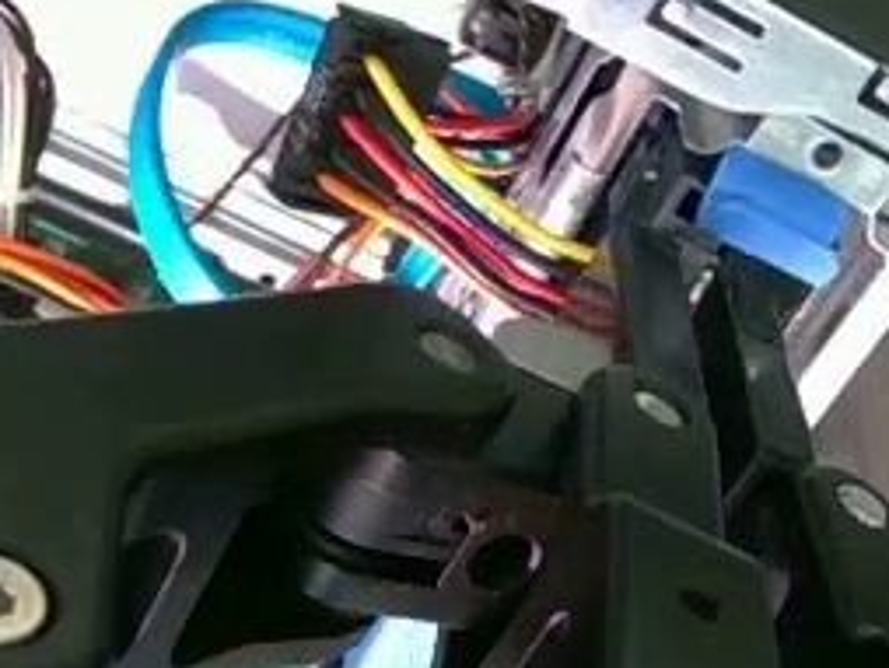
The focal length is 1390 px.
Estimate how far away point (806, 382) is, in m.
0.18
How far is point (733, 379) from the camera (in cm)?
14.3
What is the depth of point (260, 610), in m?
0.11
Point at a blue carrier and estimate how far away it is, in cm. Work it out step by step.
Location: (771, 232)
Endpoints: (709, 183), (840, 248)
Apparent size = √((840 - 709)² + (248 - 183)²) = 146 px
Physical size ≈ 1.7 cm
Distance from the camera = focal length × physical size / apparent size = 1390 × 1.7 / 146 = 16.2 cm
